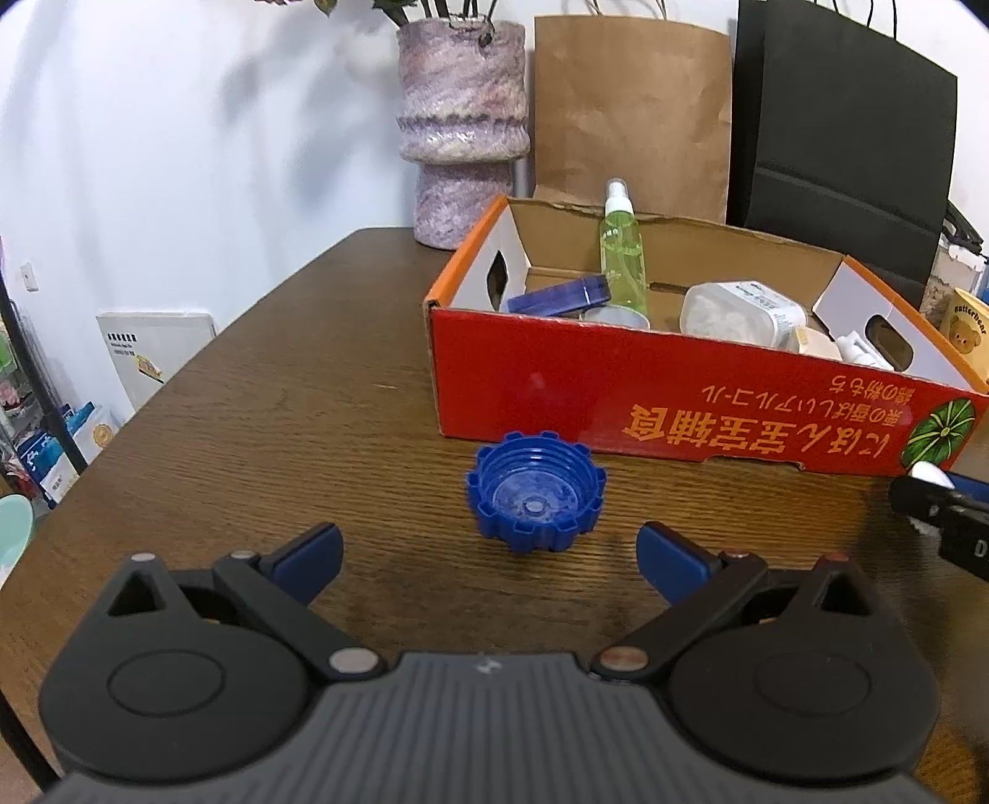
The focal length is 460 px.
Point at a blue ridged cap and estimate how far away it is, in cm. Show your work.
Position in the image: (535, 492)
Endpoints: (467, 494), (604, 489)
Span in pixels = √((604 − 467)² + (494 − 489)²) = 137 px
Physical span ≈ 5.3 cm
Distance = focal length × physical span / span in pixels = 460 × 5.3 / 137 = 17.8 cm
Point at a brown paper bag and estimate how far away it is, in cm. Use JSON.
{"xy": [631, 112], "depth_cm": 36.8}
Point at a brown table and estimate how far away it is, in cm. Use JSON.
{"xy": [297, 396], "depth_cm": 25.5}
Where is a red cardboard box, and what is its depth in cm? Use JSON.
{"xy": [680, 396], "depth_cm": 18.6}
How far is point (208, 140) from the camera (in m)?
0.509
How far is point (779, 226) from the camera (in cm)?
35.5
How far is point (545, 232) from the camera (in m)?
0.371
